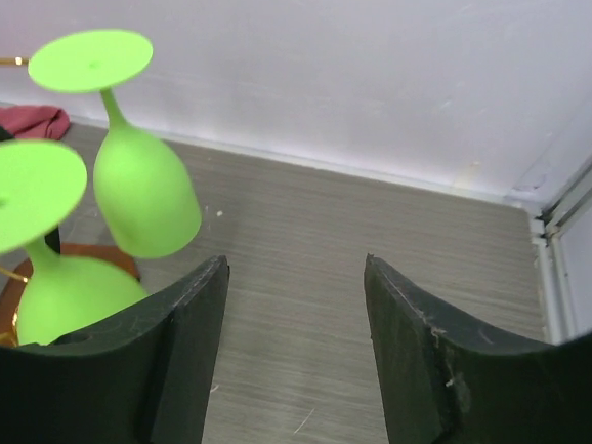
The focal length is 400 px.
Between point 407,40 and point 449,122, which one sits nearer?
point 407,40

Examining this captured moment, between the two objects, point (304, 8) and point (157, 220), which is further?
point (304, 8)

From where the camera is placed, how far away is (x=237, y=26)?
44.6cm

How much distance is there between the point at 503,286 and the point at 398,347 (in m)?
0.425

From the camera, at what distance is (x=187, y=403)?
10.0cm

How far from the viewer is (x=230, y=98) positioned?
53.1cm

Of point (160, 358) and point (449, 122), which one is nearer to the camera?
point (160, 358)

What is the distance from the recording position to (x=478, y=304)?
450mm

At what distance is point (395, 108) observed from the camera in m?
0.484

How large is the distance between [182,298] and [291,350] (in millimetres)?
334

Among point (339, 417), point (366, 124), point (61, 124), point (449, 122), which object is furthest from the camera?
point (61, 124)

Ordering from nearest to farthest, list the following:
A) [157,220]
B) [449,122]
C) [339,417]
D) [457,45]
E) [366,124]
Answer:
[157,220] < [339,417] < [457,45] < [449,122] < [366,124]

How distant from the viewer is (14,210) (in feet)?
0.582

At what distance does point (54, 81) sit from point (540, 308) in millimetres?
505

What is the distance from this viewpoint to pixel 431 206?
1.728 feet

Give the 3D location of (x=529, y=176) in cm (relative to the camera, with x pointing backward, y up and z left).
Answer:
(-52.1, 5.9, -30.7)

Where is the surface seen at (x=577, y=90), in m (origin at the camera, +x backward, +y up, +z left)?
(-0.414, 0.138, -0.296)

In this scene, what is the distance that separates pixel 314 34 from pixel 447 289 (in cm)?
32.1

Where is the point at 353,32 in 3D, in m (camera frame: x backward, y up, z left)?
(-0.420, 0.201, -0.061)

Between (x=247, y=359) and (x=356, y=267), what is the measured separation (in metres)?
0.161

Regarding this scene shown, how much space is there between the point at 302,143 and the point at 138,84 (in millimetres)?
238

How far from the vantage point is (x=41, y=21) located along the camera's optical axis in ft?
1.640

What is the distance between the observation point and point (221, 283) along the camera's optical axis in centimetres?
14.2
